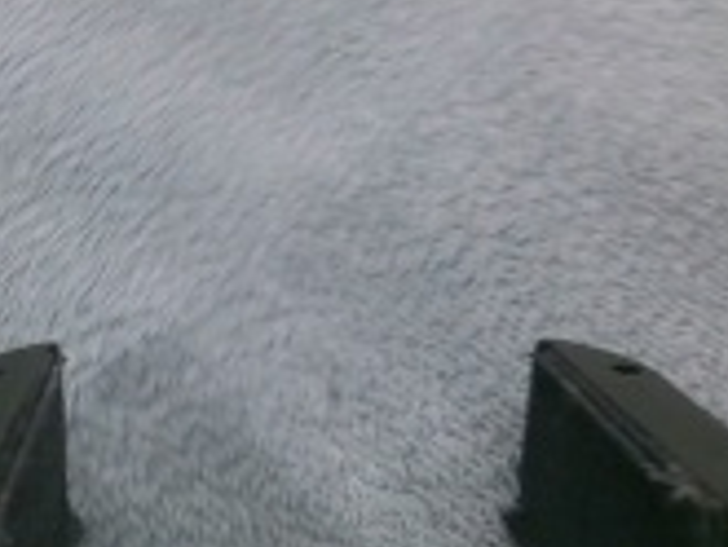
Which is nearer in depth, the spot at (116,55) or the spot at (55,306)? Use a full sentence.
Measured from the camera, the closer of the spot at (116,55) and the spot at (55,306) is the spot at (55,306).
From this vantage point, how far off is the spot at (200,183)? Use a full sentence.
The distance between the lens and the spot at (200,183) is 15.6 centimetres.
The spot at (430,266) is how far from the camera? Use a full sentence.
The spot at (430,266) sits 13.9 centimetres from the camera.
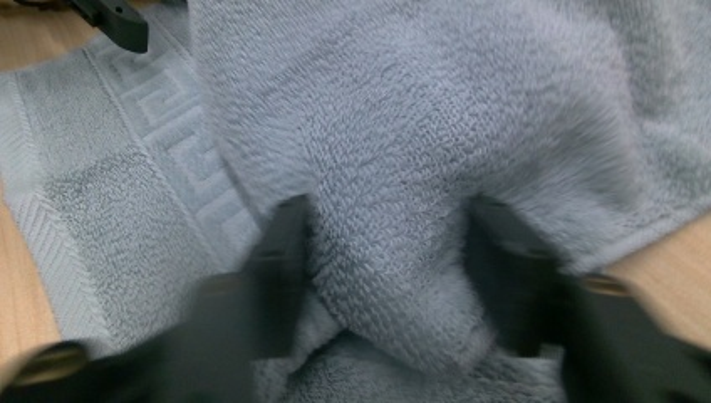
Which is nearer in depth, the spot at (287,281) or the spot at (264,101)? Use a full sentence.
Measured from the camera, the closer of the spot at (287,281) and the spot at (264,101) is the spot at (287,281).
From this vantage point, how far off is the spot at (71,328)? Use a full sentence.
The distance between the lens and the spot at (71,328) is 12.3 centimetres.
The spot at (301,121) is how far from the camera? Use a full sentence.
The spot at (301,121) sits 11.7 centimetres from the camera.
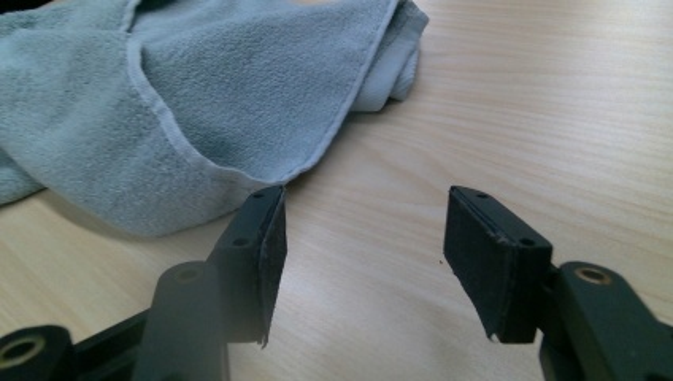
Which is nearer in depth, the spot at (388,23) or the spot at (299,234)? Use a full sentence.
Measured from the camera, the closer of the spot at (388,23) and the spot at (299,234) is the spot at (299,234).
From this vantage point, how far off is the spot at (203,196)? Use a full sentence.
The distance between the lens and the spot at (203,196) is 16.9 centimetres.
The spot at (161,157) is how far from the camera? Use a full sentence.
The spot at (161,157) sits 16.2 centimetres from the camera.
